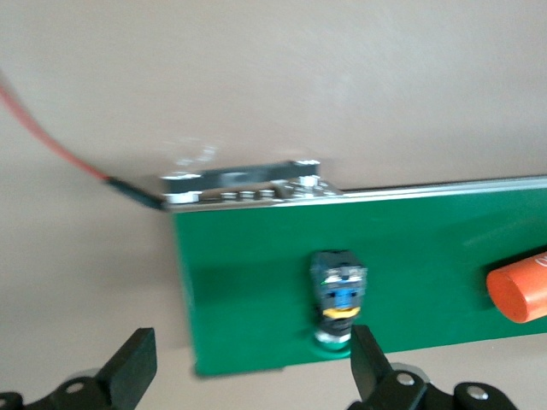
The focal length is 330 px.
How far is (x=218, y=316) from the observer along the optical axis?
0.273m

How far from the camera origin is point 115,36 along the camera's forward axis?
265 mm

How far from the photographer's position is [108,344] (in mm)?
343

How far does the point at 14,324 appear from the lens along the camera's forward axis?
324 mm

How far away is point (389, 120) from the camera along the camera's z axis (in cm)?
31.3

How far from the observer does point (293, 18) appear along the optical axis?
27.7 cm

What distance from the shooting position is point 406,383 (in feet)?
0.332

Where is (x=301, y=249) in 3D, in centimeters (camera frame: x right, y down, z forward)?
(2.0, 3.3, 26.4)

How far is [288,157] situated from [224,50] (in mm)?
107

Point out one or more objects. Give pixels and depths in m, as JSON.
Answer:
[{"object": "button", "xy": [339, 295], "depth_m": 0.257}]

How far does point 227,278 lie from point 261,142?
0.411 ft

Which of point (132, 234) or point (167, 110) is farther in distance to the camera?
point (132, 234)

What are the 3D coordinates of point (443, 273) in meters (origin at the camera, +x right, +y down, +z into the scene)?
(0.144, 0.056, 0.284)

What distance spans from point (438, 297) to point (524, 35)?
25.5 centimetres

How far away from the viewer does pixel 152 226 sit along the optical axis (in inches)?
12.35

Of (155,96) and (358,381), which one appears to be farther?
(155,96)

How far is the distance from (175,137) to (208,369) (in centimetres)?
20.4
